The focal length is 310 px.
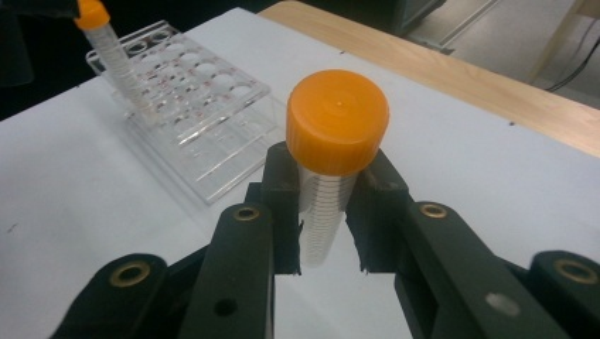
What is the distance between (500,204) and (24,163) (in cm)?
41.6

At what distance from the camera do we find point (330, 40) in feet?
1.420

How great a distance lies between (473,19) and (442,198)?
2011mm

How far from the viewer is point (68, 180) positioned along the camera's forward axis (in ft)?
0.889

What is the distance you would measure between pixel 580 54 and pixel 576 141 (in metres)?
1.494

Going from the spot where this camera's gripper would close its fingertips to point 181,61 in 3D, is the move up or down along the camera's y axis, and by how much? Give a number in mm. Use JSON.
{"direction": "up", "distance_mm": 96}

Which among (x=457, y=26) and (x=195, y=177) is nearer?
(x=195, y=177)

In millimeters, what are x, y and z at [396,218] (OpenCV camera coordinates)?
(24, 12, 77)

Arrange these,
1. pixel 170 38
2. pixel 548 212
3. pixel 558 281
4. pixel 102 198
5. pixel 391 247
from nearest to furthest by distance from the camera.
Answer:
1. pixel 558 281
2. pixel 391 247
3. pixel 548 212
4. pixel 102 198
5. pixel 170 38

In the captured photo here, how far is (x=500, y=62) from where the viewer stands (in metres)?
1.507

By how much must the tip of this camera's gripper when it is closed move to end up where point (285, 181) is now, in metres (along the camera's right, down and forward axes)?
(-0.013, -0.003, -0.034)

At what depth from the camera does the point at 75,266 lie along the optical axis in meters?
0.221

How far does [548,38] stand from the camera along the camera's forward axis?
162.1 centimetres

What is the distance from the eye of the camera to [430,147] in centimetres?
27.5

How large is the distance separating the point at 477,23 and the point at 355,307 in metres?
2.072

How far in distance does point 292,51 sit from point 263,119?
12.5 centimetres

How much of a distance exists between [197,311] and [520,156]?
0.985 feet

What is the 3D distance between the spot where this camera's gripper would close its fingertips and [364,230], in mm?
33

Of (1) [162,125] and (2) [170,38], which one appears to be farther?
(2) [170,38]

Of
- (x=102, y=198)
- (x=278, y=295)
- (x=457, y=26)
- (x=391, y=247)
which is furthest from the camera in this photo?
(x=457, y=26)

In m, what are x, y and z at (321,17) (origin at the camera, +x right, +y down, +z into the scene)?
(0.034, -0.235, 0.475)

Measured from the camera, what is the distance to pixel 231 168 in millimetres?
268

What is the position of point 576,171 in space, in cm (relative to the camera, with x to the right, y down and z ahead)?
(22.7, 0.2, 25.0)

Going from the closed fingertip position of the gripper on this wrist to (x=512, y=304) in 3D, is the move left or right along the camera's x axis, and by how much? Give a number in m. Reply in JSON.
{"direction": "right", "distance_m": 0.024}

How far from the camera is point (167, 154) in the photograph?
0.285m

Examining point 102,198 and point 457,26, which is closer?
point 102,198

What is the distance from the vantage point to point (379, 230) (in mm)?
78
